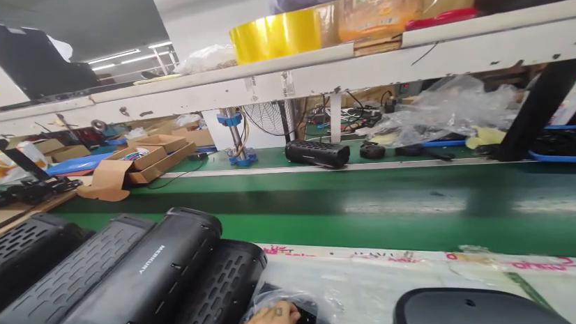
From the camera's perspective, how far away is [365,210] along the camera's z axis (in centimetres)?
60.8

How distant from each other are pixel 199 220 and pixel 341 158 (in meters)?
0.597

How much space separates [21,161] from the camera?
0.978m

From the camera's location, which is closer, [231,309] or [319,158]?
[231,309]

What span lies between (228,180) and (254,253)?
62.2cm

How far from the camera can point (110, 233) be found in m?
0.317

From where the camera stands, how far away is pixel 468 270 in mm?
401

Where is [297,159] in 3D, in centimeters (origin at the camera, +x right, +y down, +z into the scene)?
(3.5, -0.9, 87.2)

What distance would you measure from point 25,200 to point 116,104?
3.522 feet

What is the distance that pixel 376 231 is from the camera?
112.6cm

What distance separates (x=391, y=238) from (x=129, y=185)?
126.0 cm

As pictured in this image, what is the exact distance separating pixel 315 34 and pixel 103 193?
103.6 centimetres

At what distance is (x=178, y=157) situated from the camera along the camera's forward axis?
1.051 metres

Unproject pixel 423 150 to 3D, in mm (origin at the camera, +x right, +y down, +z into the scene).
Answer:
(486, -50, 885)

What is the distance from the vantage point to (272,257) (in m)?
0.443

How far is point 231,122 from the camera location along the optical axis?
815 millimetres

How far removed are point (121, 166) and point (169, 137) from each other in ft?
1.380

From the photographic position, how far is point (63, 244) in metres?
0.383

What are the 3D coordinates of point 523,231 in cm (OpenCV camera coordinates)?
(111.0, 44.6, 117.0)
